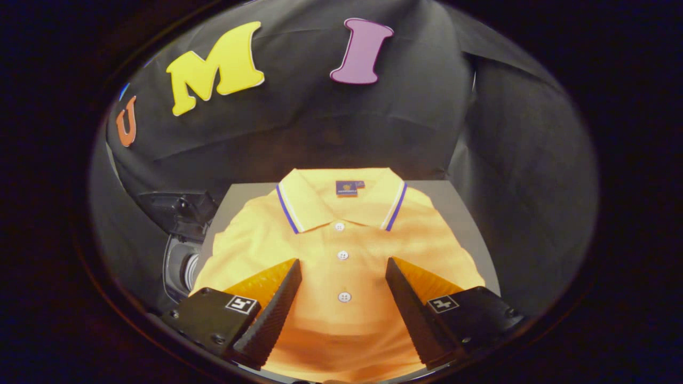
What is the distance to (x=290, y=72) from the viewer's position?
0.340m

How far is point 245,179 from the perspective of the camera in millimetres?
608

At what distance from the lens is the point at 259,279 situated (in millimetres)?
99

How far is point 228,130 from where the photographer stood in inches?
16.92

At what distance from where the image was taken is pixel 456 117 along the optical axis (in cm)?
38.4

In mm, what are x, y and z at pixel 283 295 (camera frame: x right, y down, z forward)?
(-42, 77, 89)

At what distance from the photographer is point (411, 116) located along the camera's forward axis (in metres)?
0.468

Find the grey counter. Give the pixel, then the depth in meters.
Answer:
(459, 202), 0.221 meters

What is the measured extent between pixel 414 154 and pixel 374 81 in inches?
12.31

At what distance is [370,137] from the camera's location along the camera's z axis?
57.4 centimetres

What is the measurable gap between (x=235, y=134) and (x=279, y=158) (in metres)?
0.199

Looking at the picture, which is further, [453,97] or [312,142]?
[312,142]

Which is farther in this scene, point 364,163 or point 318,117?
point 364,163

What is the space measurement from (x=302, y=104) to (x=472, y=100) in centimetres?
52.3

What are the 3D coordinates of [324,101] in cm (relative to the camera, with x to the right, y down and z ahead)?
(-6.8, -32.6, 44.7)

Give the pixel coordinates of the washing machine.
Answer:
(181, 256)

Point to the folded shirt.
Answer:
[341,251]

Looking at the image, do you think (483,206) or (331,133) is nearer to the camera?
(483,206)

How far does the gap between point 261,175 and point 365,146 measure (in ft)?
1.374

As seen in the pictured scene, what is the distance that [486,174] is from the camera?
37.8cm
